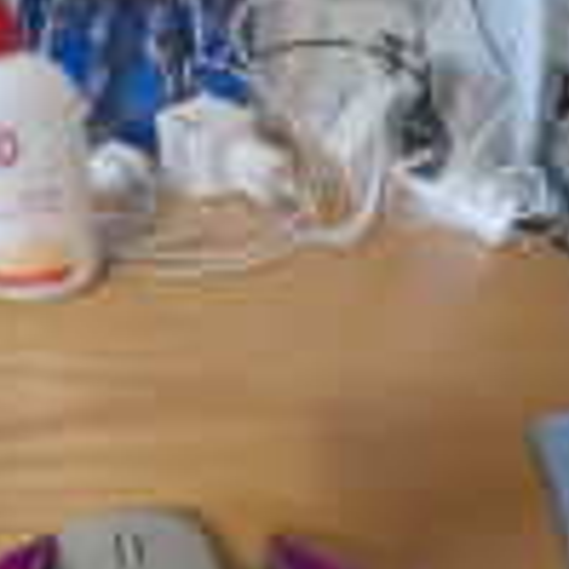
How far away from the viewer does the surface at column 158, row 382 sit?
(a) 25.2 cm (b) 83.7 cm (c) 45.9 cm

a

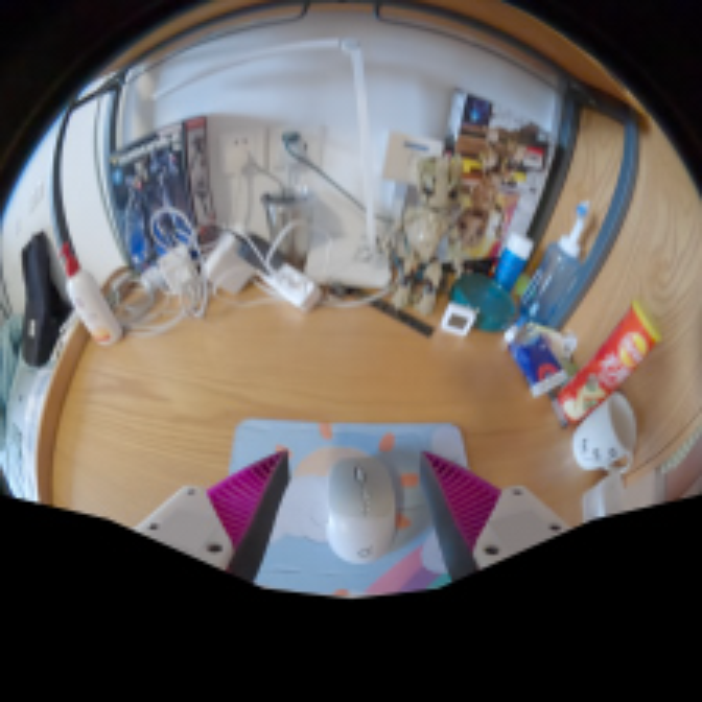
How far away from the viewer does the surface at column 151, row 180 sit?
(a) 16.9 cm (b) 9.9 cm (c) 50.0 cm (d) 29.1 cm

d

